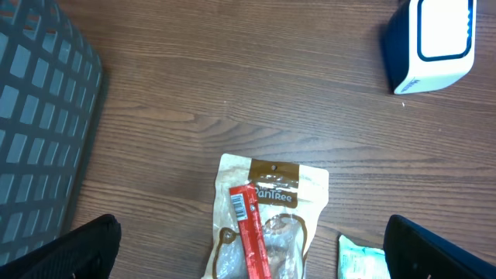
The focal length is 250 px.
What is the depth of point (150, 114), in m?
0.38
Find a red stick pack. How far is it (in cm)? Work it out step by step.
Location: (243, 200)
Endpoints: (241, 235), (262, 230)
Span in the image = √((262 − 241)² + (235 − 230)²) = 22 px
Actual span ≈ 2.7 cm
Distance = focal length × actual span / span in the image = 250 × 2.7 / 22 = 30.7 cm
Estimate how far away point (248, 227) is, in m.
0.32
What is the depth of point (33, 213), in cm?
25.2
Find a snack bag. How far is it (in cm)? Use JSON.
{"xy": [291, 184], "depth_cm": 34.2}
